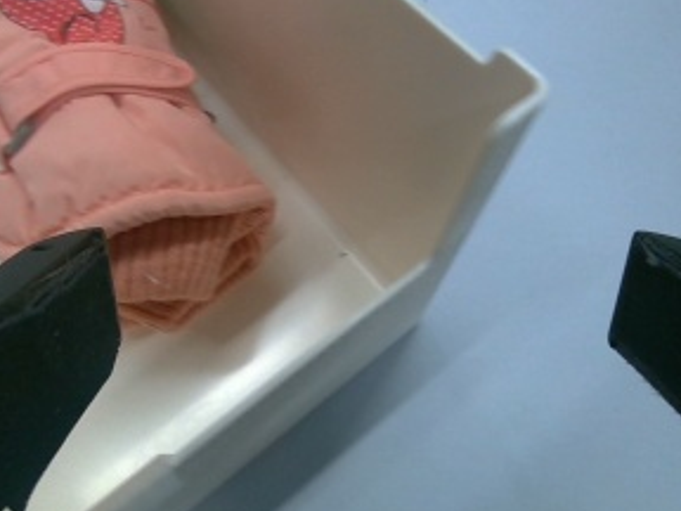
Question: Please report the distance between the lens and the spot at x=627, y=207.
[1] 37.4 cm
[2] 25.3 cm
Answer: [2]

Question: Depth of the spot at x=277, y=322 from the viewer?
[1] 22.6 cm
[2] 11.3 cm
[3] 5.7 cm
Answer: [1]

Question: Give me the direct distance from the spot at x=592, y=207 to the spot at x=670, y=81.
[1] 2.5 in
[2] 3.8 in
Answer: [2]

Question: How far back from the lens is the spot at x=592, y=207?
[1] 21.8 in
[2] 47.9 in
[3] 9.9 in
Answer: [3]

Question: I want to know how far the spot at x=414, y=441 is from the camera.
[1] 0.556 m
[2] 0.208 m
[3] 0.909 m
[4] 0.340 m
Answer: [2]

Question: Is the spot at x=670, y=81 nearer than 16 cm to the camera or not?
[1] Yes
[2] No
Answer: [2]

